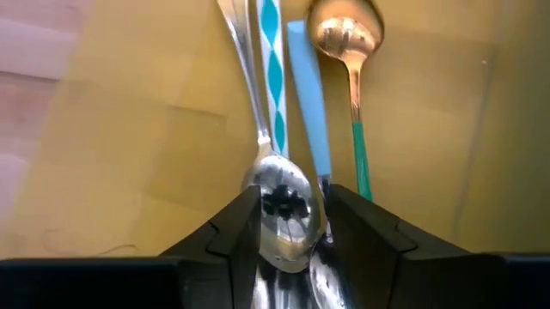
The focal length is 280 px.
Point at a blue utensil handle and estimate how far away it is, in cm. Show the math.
Location: (304, 64)
Endpoints: (295, 22), (329, 174)
Size in the image = √((329 − 295)² + (174 − 22)²) = 156 px
Real size ≈ 8.8 cm
Depth = focal length × real size ÷ size in the image = 280 × 8.8 ÷ 156 = 15.8 cm
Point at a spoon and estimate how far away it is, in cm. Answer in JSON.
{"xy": [345, 21], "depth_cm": 15.0}
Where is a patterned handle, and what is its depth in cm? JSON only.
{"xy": [273, 63], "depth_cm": 15.5}
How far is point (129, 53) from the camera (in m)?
0.179
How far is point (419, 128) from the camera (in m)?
0.153
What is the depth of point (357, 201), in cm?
9.2
